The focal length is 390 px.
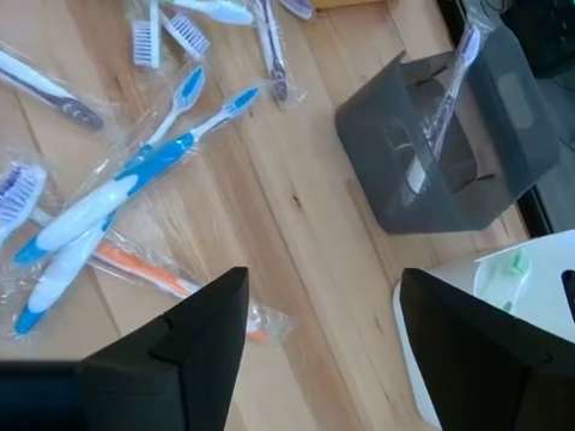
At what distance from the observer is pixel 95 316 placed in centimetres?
20.7

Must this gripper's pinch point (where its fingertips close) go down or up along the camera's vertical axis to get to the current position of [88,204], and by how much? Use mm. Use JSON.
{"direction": "up", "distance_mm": 25}

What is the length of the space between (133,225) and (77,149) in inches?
2.07

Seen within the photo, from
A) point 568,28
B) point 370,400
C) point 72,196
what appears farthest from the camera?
point 568,28

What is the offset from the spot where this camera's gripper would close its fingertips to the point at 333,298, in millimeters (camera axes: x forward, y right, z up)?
(184, 24, -44)

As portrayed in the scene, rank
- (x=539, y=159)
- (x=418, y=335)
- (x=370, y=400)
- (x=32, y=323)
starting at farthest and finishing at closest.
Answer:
(x=539, y=159), (x=370, y=400), (x=32, y=323), (x=418, y=335)

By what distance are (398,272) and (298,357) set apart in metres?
0.12

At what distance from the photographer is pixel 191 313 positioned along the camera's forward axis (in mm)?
76

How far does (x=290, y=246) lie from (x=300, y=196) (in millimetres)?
39

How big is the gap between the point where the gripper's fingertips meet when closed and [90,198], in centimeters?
15.1

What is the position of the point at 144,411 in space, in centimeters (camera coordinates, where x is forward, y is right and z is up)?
(4.8, -1.8, -2.4)

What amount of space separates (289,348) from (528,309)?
10.94 inches

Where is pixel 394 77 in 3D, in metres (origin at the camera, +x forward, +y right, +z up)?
(0.264, 0.073, 0.094)

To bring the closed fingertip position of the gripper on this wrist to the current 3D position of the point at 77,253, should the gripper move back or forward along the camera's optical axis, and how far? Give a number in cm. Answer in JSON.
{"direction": "forward", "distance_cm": 8.4}

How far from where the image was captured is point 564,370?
0.181 ft

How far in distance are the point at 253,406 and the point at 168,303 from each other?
85mm

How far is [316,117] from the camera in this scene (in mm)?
320

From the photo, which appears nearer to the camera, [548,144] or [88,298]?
[88,298]

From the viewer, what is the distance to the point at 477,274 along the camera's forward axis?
0.862ft

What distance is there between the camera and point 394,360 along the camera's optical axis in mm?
312

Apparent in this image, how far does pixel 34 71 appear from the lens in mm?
208

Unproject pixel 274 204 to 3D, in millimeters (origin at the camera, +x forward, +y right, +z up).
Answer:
(282, -9, 8)

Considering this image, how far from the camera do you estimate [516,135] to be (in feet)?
1.29

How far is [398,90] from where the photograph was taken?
0.865ft
